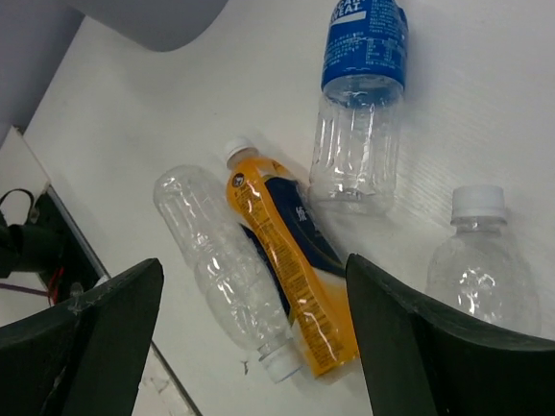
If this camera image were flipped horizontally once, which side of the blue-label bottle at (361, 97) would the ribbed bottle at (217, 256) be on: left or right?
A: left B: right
B
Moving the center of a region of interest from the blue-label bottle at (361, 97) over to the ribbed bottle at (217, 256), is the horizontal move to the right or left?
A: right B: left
B
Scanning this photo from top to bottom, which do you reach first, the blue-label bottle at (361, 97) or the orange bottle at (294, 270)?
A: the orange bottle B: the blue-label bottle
B
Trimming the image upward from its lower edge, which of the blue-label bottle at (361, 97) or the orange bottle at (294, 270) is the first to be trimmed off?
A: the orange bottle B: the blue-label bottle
A
